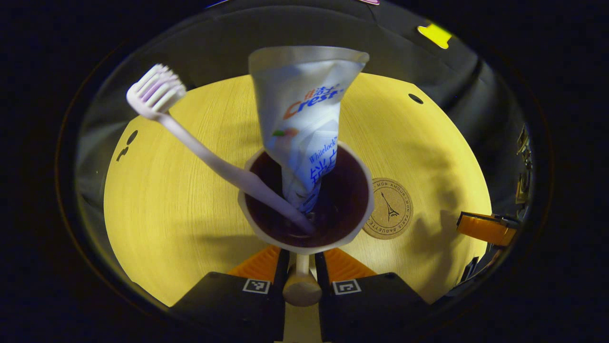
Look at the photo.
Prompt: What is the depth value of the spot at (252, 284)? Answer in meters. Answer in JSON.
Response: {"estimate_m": 0.061}

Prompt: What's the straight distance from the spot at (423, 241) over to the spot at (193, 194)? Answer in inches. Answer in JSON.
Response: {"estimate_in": 13.9}

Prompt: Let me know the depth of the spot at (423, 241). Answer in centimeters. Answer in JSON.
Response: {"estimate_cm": 16.2}

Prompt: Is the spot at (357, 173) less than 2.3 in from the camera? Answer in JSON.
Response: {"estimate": false}

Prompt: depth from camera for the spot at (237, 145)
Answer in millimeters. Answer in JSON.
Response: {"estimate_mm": 206}

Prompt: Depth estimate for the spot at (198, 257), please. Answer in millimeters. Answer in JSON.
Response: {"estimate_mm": 137}

